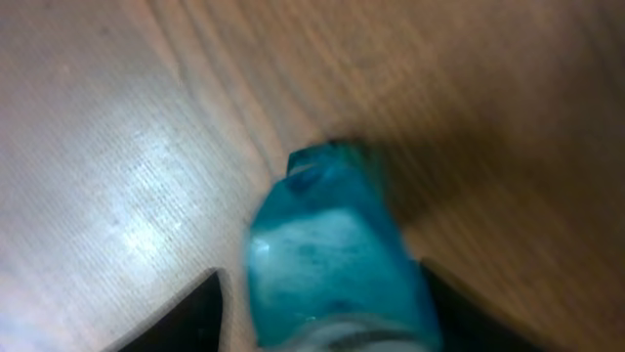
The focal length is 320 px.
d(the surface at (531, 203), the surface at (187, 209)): 208 millimetres
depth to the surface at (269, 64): 181 millimetres
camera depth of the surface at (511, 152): 179 millimetres
